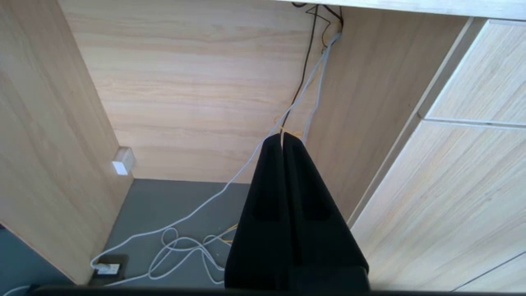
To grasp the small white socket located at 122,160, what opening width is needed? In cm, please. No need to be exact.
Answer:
~8 cm.
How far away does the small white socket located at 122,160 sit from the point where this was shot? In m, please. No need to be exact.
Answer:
~0.99 m.
